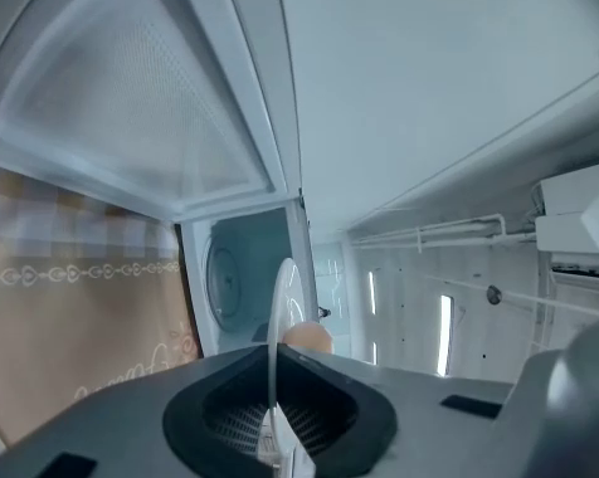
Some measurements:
**Range to the spot at <122, 352>?**
It's 149 mm away.

**ok so the spot at <203, 272> and the spot at <358, 110>, which one is further away from the camera in this shot**
The spot at <358, 110> is the farther one.

**farther from camera: the spot at <417, 171> than the spot at <381, 307>?**
No

**Estimate depth: the spot at <339, 167>.**
Somewhere near 1052 mm.

**Is the spot at <198, 337> less than 200 mm out from the lens?**
No

**Roughly how far is the spot at <358, 110> from the spot at <339, 167> in the actual scene?**
Approximately 482 mm.

